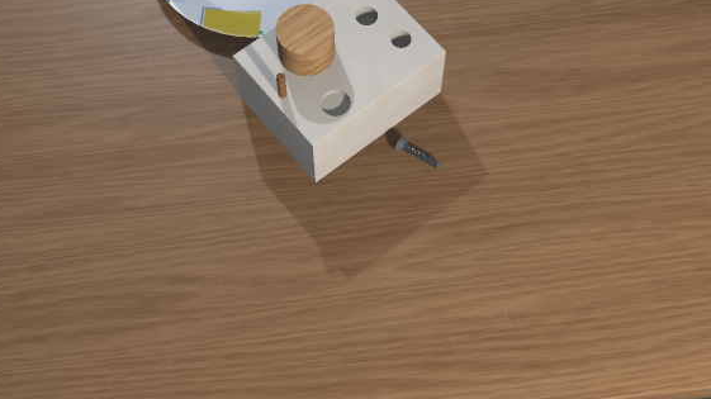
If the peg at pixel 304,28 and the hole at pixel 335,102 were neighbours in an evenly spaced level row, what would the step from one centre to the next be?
roughly 47 mm
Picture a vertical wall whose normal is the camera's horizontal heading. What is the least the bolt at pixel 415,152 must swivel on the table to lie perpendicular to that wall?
roughly 57°
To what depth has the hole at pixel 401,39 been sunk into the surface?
roughly 17 mm
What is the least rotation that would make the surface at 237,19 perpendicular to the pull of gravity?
roughly 20°
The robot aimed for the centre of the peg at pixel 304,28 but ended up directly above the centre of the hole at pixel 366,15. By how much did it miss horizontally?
roughly 52 mm
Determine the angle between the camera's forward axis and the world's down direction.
roughly 24°
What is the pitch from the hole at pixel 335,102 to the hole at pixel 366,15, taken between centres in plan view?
roughly 75 mm
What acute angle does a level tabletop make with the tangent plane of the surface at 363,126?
roughly 90°
